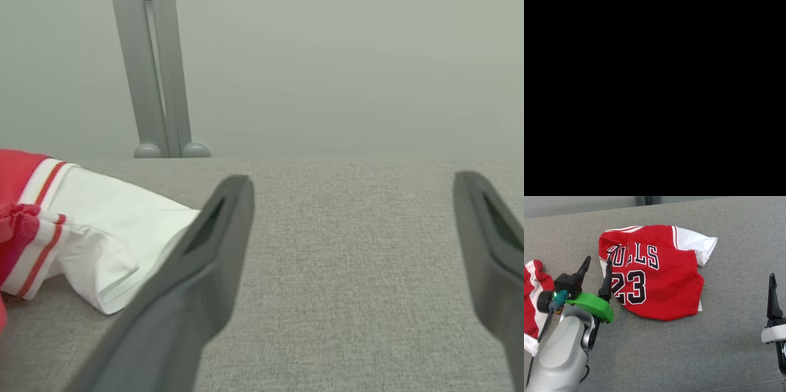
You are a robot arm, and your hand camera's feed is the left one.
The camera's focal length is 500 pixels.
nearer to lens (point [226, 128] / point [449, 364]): Point [449, 364].
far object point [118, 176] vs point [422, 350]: Point [118, 176].
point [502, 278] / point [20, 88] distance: 74.7cm.
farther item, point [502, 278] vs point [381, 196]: Point [381, 196].
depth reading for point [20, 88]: 71.2cm.
